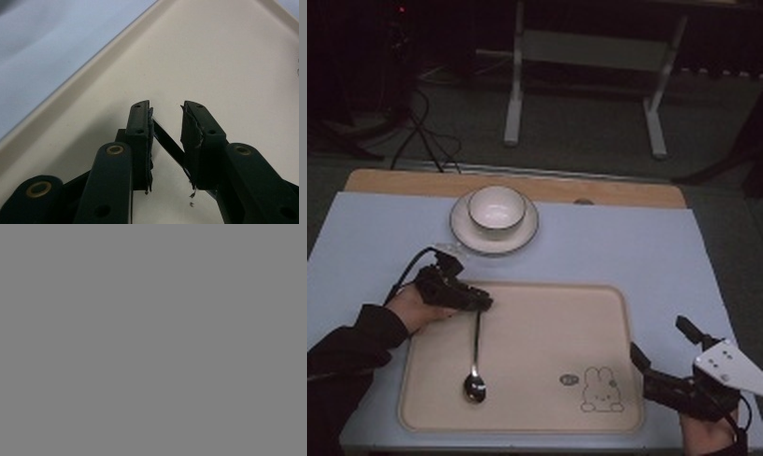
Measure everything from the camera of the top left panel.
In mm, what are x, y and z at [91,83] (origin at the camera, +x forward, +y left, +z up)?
(122, 35, 17)

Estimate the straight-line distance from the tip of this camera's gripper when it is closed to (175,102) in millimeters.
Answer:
35

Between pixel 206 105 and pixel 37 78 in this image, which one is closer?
pixel 37 78

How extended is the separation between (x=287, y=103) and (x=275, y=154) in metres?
0.065

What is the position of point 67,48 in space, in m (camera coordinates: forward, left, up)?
(0.130, 0.053, 0.041)

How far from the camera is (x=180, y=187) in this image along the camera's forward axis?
120 millimetres

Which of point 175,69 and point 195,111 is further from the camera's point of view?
point 175,69

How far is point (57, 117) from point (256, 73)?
184 mm

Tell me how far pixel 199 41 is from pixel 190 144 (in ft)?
0.415

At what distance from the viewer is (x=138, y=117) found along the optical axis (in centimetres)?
8.5

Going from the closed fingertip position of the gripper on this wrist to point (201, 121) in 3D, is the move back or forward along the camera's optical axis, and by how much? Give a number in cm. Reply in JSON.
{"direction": "back", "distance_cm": 3.2}

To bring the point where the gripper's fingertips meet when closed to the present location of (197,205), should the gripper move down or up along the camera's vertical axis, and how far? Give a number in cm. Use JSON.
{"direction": "down", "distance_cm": 4.8}

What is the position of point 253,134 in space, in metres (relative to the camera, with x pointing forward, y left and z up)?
(0.163, -0.084, -0.018)

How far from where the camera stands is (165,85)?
147 millimetres

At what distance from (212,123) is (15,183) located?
3.51 inches

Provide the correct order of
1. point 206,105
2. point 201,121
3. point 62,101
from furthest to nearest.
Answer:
point 206,105 > point 62,101 > point 201,121

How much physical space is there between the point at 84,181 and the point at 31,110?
0.062 m

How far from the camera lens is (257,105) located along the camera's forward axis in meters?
0.180

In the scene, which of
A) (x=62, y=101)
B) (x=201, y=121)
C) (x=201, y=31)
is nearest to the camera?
(x=201, y=121)

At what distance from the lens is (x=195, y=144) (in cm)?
8.0

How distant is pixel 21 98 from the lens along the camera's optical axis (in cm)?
10.7

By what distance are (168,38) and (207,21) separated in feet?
0.193

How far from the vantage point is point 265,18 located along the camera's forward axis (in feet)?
0.836

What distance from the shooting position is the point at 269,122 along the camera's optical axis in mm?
177

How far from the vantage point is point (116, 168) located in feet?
0.199

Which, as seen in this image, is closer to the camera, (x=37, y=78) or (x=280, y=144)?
(x=37, y=78)

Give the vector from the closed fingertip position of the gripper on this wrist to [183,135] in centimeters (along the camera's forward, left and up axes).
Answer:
(-1.8, -0.8, -0.3)
